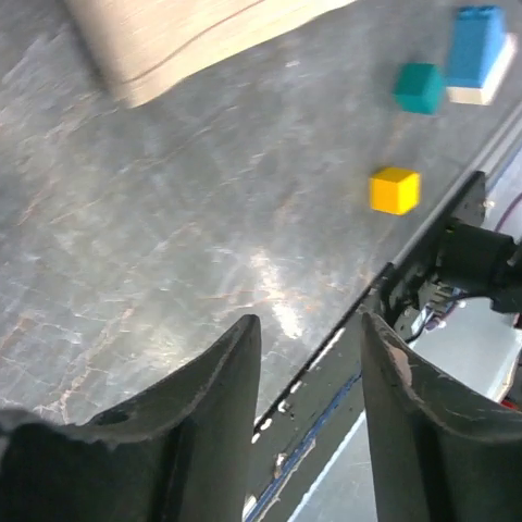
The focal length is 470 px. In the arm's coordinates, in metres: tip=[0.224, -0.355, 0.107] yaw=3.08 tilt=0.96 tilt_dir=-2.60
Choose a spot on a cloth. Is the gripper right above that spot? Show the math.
Cloth: pixel (154, 38)
Going straight down, the gripper lands at: (133, 247)
Gap right in the picture: about 0.012 m
Gap up in the picture: about 0.085 m
Picture right, in the arm's axes = (cos(yaw), sin(yaw)) = (cos(3.08), sin(3.08)) = (-0.998, 0.062)
Picture up, in the arm's axes = (-sin(yaw), cos(yaw)) = (-0.062, -0.998)
Move = gap right * picture right + gap up * picture up = 0.012 * (-0.998, 0.062) + 0.085 * (-0.062, -0.998) = (-0.017, -0.084) m
New position = tip + move = (0.224, -0.355) + (-0.017, -0.084) = (0.207, -0.439) m
Distance to move = sqrt((-0.017)^2 + (-0.084)^2) = 0.086 m
Lined up (within 0.02 m)? 0.086 >= 0.02, so no
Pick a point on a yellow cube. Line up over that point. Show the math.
Yellow cube: pixel (394, 182)
Going straight down, the gripper lands at: (133, 247)
Gap right in the picture: about 0.191 m
Gap up in the picture: about -0.002 m
Picture right, in the arm's axes = (cos(yaw), sin(yaw)) = (cos(3.08), sin(3.08)) = (-0.998, 0.062)
Picture up, in the arm's axes = (-sin(yaw), cos(yaw)) = (-0.062, -0.998)
Move = gap right * picture right + gap up * picture up = 0.191 * (-0.998, 0.062) + (-0.002) * (-0.062, -0.998) = (-0.190, 0.014) m
New position = tip + move = (0.224, -0.355) + (-0.190, 0.014) = (0.034, -0.341) m
Distance to move = sqrt((-0.190)^2 + 0.014^2) = 0.191 m
Lined up before moving (within 0.02 m)? 0.191 >= 0.02, so no
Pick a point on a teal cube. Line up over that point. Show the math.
Teal cube: pixel (420, 84)
Going straight down, the gripper lands at: (133, 247)
Gap right in the picture: about 0.215 m
Gap up in the picture: about 0.063 m
Picture right, in the arm's axes = (cos(yaw), sin(yaw)) = (cos(3.08), sin(3.08)) = (-0.998, 0.062)
Picture up, in the arm's axes = (-sin(yaw), cos(yaw)) = (-0.062, -0.998)
Move = gap right * picture right + gap up * picture up = 0.215 * (-0.998, 0.062) + 0.063 * (-0.062, -0.998) = (-0.218, -0.050) m
New position = tip + move = (0.224, -0.355) + (-0.218, -0.050) = (0.006, -0.405) m
Distance to move = sqrt((-0.218)^2 + (-0.050)^2) = 0.224 m
Lined up before moving (within 0.02 m)? 0.224 >= 0.02, so no
